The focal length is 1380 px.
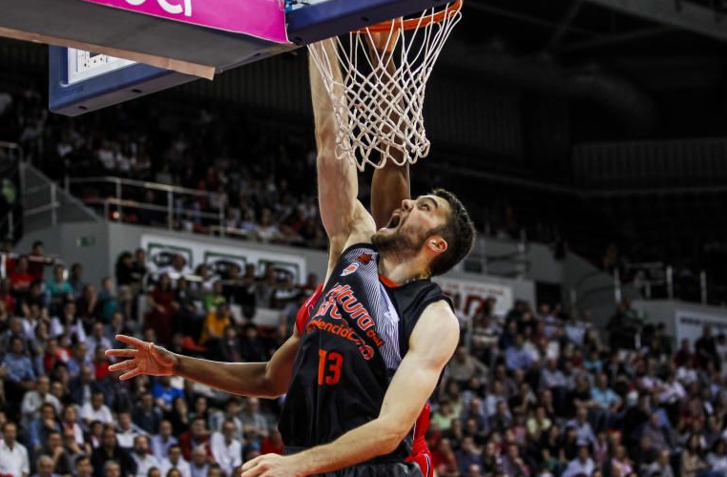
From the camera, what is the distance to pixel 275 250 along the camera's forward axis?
64.0 feet

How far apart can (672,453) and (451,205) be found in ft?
46.2

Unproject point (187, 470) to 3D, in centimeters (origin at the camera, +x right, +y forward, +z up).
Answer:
(-161, 1271, -213)

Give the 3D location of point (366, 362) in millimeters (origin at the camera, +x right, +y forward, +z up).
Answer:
(11, 4367, -393)

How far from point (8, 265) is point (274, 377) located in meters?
11.2

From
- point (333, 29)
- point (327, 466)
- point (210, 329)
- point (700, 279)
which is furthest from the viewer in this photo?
point (700, 279)

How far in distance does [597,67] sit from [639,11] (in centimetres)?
443

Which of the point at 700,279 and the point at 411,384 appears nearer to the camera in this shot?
the point at 411,384

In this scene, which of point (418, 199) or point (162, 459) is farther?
point (162, 459)

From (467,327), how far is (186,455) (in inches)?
280

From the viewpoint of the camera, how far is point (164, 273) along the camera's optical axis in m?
17.0

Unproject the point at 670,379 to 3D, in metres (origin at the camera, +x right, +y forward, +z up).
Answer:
(4.44, 19.99, -2.04)

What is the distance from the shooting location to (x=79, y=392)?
1300cm

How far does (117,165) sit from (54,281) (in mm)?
4962

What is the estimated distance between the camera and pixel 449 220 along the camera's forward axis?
4.56m

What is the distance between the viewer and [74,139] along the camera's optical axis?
20120 millimetres

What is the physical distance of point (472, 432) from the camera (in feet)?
50.2

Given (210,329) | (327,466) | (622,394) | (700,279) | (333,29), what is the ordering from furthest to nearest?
(700,279) > (622,394) > (210,329) > (333,29) > (327,466)

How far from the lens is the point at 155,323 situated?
51.0ft

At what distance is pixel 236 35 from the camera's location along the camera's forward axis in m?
4.59

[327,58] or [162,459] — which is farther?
[162,459]

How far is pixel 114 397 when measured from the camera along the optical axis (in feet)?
43.6

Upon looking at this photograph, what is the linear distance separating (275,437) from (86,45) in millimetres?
10022
